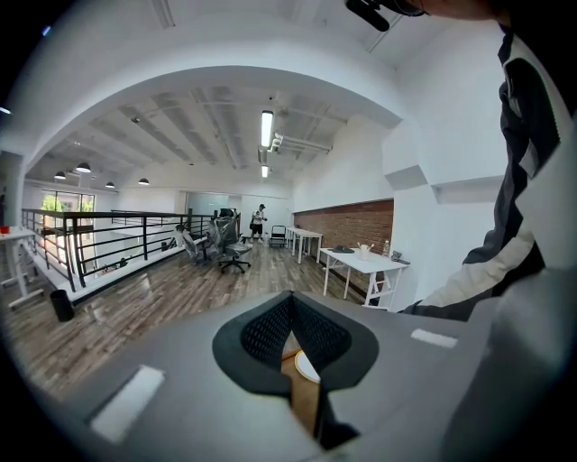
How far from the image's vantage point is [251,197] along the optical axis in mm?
5275

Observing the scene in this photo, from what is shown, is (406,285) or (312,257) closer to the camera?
(406,285)

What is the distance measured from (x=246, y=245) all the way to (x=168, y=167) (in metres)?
5.050

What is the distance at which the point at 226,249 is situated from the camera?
2.318m

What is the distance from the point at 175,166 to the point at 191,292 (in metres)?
5.345

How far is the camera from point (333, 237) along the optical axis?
9.412 ft

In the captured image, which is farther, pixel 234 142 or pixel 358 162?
pixel 234 142

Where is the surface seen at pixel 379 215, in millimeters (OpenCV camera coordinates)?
(1202, -155, 1644)

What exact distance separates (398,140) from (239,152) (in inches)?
191.02

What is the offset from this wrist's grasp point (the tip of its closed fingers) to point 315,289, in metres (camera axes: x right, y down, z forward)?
(0.410, 0.951, 1.941)

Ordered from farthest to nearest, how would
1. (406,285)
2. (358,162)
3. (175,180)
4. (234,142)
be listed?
(175,180) → (234,142) → (358,162) → (406,285)

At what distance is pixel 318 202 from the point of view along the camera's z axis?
337.0 centimetres

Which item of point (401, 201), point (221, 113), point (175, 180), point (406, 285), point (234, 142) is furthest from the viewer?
point (175, 180)

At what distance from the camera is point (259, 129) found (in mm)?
3053

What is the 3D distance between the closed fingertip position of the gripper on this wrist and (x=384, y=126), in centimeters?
171.8

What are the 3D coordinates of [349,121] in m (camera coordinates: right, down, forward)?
(1.106, -1.965, 2.044)

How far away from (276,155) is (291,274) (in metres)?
3.300

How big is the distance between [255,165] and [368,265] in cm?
542.5

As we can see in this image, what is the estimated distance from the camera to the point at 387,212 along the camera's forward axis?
150.6 centimetres

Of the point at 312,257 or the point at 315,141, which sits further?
the point at 312,257

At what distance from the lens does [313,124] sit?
8.169ft

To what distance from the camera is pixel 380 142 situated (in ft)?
4.628

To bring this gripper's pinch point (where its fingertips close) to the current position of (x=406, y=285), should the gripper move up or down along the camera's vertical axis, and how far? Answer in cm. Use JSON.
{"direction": "down", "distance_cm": 50.3}

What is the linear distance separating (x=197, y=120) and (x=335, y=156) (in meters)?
3.564

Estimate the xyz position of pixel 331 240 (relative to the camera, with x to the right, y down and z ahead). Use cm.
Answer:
(91.6, 30.5, 293.3)

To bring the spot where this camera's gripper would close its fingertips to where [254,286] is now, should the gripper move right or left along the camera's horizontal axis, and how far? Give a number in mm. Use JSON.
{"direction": "left", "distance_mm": 557}

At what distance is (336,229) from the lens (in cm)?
273.4
